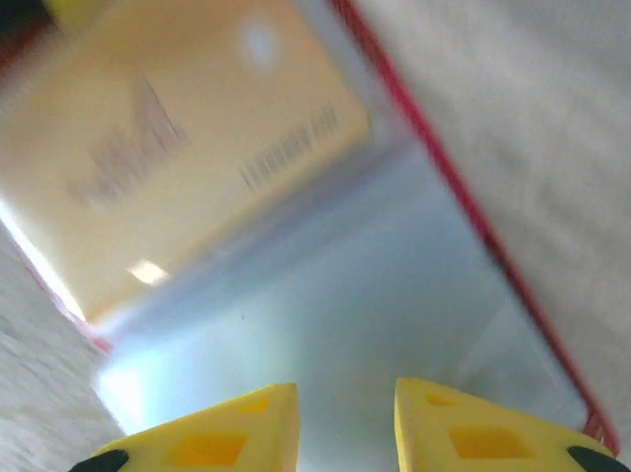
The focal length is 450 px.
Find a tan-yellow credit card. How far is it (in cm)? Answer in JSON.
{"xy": [199, 103], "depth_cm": 10.2}
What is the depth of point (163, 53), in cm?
10.1
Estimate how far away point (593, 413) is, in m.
0.10
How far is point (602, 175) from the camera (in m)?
0.09
